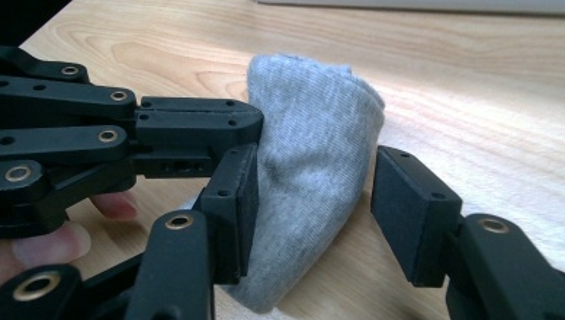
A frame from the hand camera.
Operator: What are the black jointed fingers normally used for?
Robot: Gripping and picking things up
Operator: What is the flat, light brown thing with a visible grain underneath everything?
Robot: A wooden surface
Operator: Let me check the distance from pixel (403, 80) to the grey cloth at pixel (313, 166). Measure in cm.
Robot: 7.5 centimetres
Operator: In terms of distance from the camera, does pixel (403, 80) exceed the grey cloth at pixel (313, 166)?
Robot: yes
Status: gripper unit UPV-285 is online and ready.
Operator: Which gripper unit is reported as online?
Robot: The gripper unit reported as online is UPV-285.
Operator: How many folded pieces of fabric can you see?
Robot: There is one folded piece of fabric.
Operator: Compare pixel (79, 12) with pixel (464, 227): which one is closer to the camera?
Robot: Pixel (464, 227) is closer.
